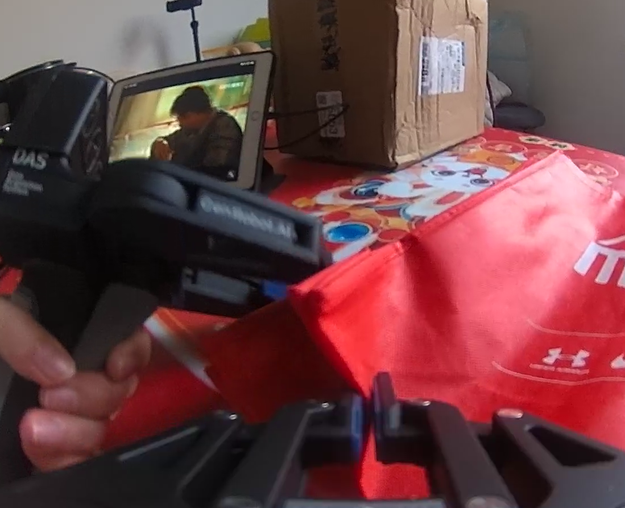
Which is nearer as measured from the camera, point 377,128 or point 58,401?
point 58,401

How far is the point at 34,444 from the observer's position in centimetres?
12.0

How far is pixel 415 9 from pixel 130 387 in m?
0.471

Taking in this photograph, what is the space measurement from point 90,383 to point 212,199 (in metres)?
0.092

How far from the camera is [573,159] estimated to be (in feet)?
1.708

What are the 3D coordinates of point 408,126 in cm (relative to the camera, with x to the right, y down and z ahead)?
(11.4, -15.7, 49.0)

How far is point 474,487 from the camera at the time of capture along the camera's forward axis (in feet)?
0.182

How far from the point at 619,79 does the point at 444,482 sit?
4.875 feet

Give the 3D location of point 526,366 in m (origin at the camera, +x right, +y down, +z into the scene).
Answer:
(0.099, 0.052, 0.174)

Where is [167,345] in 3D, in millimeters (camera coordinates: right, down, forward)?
(-90, 54, 244)

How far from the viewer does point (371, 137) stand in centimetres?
48.7

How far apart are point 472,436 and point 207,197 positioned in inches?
4.31

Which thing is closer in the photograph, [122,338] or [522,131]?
[122,338]

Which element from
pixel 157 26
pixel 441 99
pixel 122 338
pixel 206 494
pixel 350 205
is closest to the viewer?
pixel 206 494

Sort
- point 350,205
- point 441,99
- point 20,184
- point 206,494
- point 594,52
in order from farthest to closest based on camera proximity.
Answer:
point 594,52 > point 441,99 > point 350,205 > point 20,184 > point 206,494

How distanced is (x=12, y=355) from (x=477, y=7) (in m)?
0.686

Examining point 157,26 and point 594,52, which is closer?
point 157,26

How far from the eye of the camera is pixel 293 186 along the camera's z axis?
48.2 centimetres

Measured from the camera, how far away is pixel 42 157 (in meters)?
0.141

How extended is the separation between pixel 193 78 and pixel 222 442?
0.485m

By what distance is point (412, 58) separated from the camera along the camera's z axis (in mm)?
452

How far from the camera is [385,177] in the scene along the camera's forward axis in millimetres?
480

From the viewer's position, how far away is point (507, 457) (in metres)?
0.070
